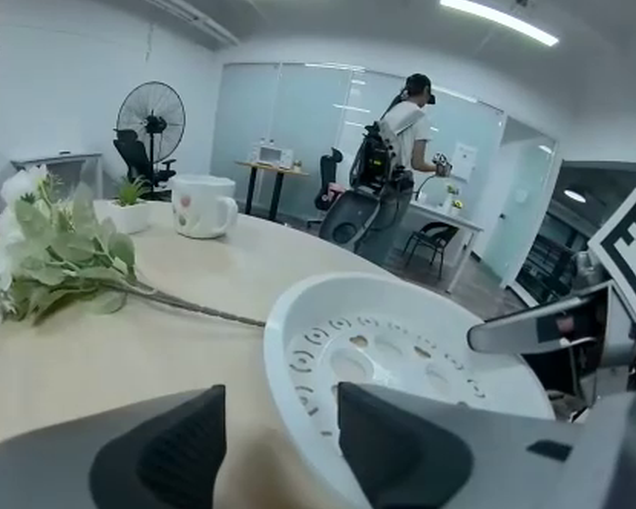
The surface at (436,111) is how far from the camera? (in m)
2.88 m
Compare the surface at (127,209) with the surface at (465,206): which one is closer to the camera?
the surface at (127,209)
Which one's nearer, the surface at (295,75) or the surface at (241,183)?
the surface at (295,75)
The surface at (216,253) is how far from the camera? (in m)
0.29 m
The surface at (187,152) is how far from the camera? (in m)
3.37 m
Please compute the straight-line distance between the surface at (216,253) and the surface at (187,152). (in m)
4.07 m
